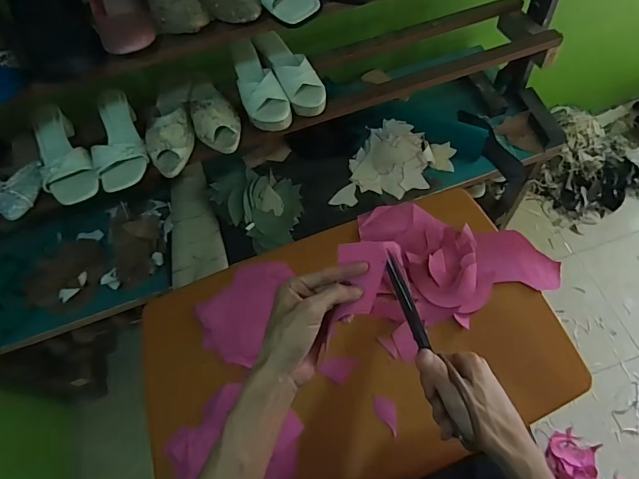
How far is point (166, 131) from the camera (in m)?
0.81
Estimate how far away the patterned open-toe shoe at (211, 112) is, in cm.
86.4
